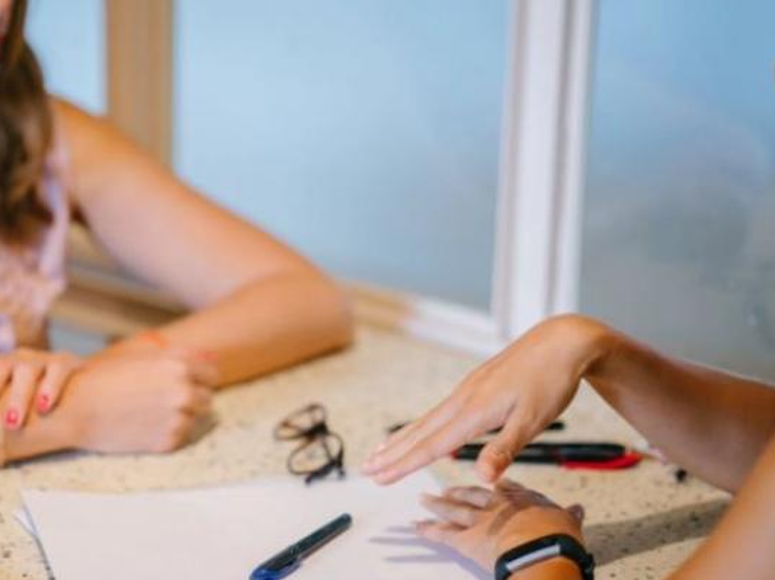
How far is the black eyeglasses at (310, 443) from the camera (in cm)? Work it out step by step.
Endpoints: (310, 403), (340, 478)
True size ≈ 7.3 cm
Apparent size = √((340 - 310)² + (478 - 403)²) = 81 px
Focal length ≈ 1380 px
Distance = focal length · true size / apparent size = 1380 · 7.3 / 81 = 124.4 cm
